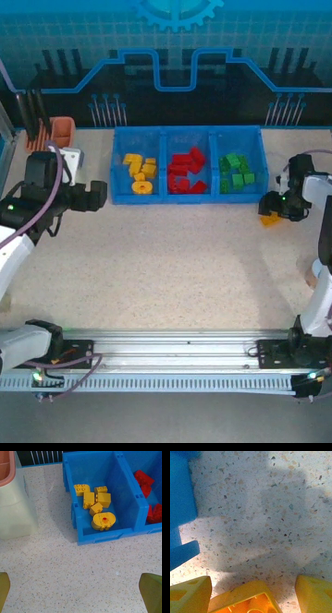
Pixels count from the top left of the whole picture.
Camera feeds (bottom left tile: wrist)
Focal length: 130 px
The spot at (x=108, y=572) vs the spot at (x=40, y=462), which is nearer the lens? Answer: The spot at (x=108, y=572).
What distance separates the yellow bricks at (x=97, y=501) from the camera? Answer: Roughly 15.4 in.
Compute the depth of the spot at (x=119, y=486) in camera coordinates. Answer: Roughly 14.0 in.
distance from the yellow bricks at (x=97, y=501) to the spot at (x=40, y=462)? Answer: Roughly 11.4 in.
